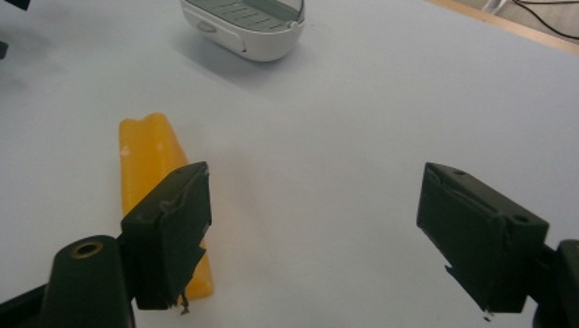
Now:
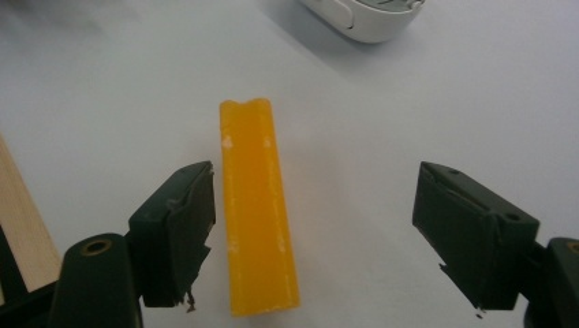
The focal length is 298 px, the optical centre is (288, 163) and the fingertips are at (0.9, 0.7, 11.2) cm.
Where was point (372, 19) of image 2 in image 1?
[260, 41]
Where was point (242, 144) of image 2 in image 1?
[138, 150]
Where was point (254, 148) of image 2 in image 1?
[149, 152]
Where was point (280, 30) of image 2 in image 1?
[190, 62]
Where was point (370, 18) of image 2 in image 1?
[258, 40]
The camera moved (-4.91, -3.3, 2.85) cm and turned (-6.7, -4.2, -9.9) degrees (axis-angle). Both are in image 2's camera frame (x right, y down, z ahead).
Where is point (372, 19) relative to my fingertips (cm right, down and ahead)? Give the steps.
Match in image 1: (260, 41)
Lens distortion: small
Corrected for the turn = (260, 41) rotated by (6.7, 4.2, 9.9) degrees = (307, -3)
Parallax in x = 307 - 372 = -65 px
Pixels from centre = 307 - 288 = 19 px
Depth = (focal length * move right - pixels from centre * move ahead) / parallax = (298 * (-4.91) - 19 * 2.85) / (-65) = (-1463.18 - 54.15) / (-65) = -1517.33 / (-65) = 23.3 cm
Right of the camera = (x - centre x) * depth / focal length = (372 - 288) * 23.3 / 298 = 6.6 cm
Down from the camera = (y - centre y) * depth / focal length = (19 - 163) * 23.3 / 298 = -11.3 cm
From the fingertips = (right, down, depth) - fingertips = (6.6, -11.3, 23.3) - (0.9, 0.7, 11.2) = (5.7, -12.0, 12.1) cm
Is that point where the fingertips would close? no
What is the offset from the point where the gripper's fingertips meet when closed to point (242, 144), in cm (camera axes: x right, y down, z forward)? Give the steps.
Match in image 1: (138, 150)
Lens distortion: small
Corrected for the turn = (138, 150) rotated by (6.7, 4.2, 9.9) degrees = (169, 92)
Parallax in x = 169 - 242 = -73 px
Pixels from centre = 169 - 288 = -119 px
Depth = (focal length * move right - pixels from centre * move ahead) / parallax = (298 * (-4.91) - (-119) * 2.85) / (-73) = (-1463.18 - (-339.15)) / (-73) = -1124.03 / (-73) = 15.4 cm
Right of the camera = (x - centre x) * depth / focal length = (242 - 288) * 15.4 / 298 = -2.4 cm
Down from the camera = (y - centre y) * depth / focal length = (144 - 163) * 15.4 / 298 = -1.0 cm
From the fingertips = (right, down, depth) - fingertips = (-2.4, -1.0, 15.4) - (0.9, 0.7, 11.2) = (-3.3, -1.7, 4.2) cm
Is that point where the fingertips would close? no
